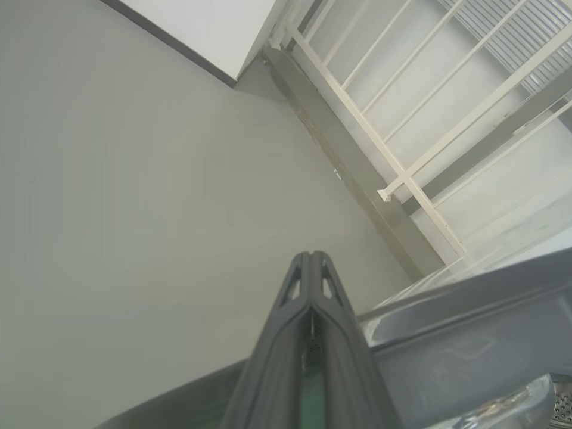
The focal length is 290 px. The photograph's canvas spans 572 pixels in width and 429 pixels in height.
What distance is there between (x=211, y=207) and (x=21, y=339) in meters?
0.467

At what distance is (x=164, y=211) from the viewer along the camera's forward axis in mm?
769

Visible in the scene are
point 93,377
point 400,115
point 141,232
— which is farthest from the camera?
point 400,115

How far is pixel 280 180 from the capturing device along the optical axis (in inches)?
41.84

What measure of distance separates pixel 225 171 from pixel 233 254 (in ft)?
0.983

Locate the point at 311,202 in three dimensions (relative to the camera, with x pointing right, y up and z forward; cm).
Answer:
(9.8, 4.2, 107.8)

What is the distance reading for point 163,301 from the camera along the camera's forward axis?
0.640 meters

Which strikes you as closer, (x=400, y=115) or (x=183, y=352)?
(x=183, y=352)

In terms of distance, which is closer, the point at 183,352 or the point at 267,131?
the point at 183,352

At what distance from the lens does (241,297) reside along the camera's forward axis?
725 mm

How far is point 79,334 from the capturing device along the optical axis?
53.7 centimetres

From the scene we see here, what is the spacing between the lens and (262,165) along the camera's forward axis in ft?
3.510

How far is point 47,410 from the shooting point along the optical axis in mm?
459

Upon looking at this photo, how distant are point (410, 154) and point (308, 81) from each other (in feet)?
2.228

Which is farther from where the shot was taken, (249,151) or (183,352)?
(249,151)

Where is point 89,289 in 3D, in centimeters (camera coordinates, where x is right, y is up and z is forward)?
(-37.1, -14.3, 58.7)

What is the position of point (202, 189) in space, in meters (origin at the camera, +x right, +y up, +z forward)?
(-0.238, 0.071, 0.868)

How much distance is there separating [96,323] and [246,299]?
0.983 feet

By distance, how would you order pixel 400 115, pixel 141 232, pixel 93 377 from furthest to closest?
pixel 400 115, pixel 141 232, pixel 93 377

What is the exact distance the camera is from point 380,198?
43.09 inches

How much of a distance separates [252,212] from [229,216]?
8.0cm

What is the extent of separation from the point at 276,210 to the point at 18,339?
64.7cm

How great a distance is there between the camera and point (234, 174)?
0.969 metres
